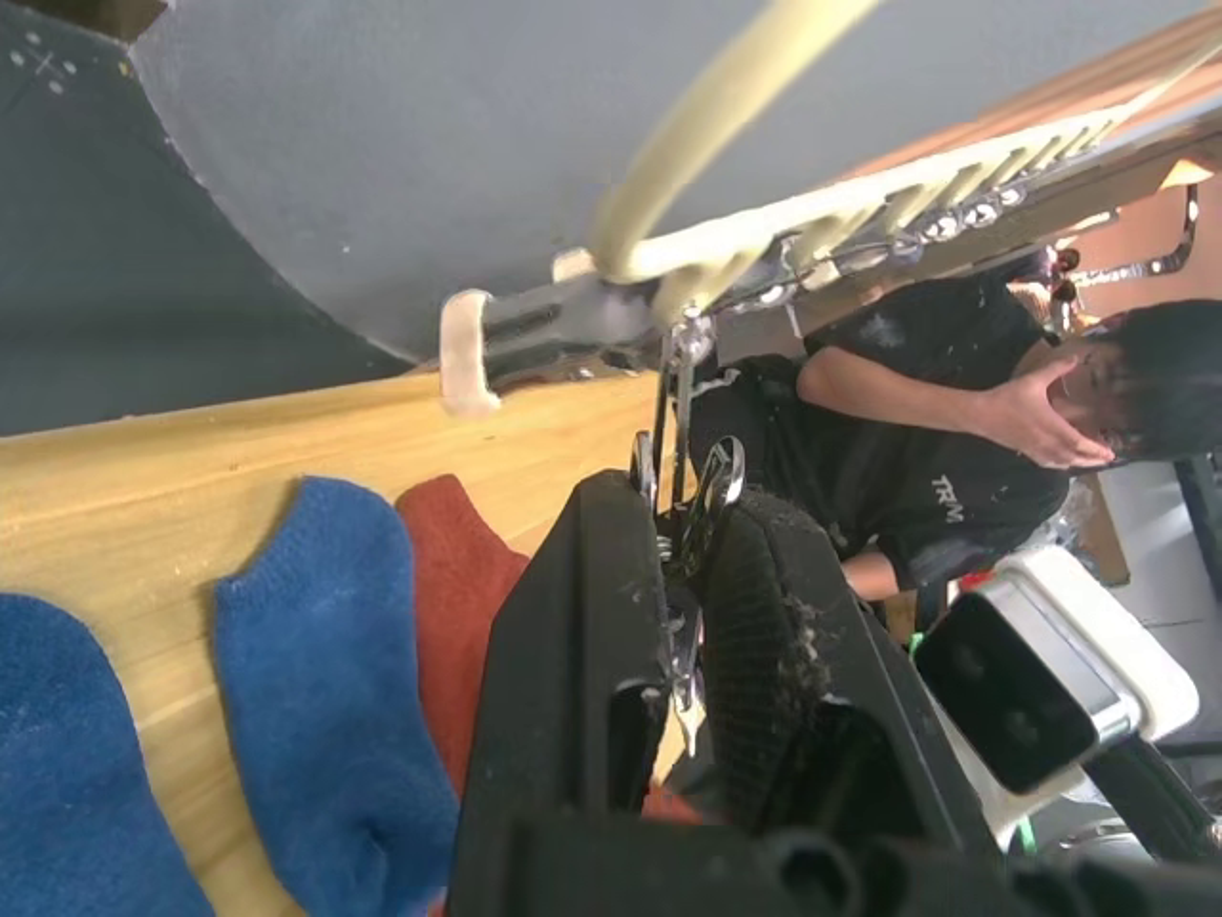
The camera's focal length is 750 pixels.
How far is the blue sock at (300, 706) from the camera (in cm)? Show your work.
Real size ~ 7.6 cm
Edges: (227, 720), (417, 686)
Size in pixels = sqrt((417 - 227)**2 + (720 - 686)**2) = 193 px
Distance = focal length * real size / size in pixels = 750 * 7.6 / 193 = 29.5 cm
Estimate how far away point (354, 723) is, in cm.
28.6
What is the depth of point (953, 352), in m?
0.98
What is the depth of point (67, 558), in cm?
23.9
